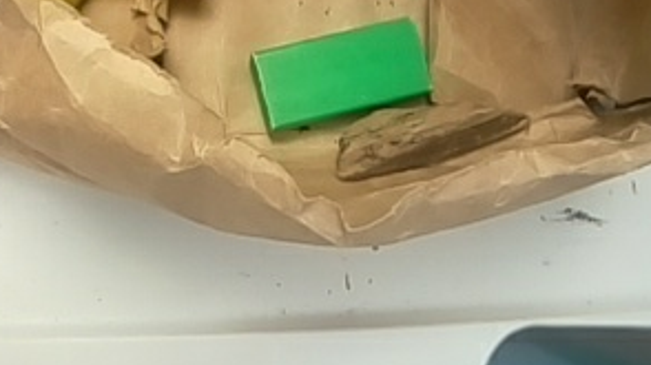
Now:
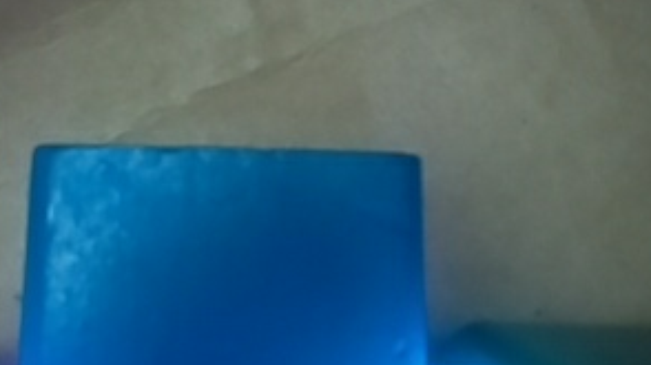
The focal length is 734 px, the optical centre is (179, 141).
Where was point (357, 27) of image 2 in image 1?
out of view
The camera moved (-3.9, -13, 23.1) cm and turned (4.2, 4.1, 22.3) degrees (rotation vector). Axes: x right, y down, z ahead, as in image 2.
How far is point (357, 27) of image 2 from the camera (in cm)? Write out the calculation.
Same point in image 1: out of view, so can't triangulate
Estimated depth ≈ 6.8 cm
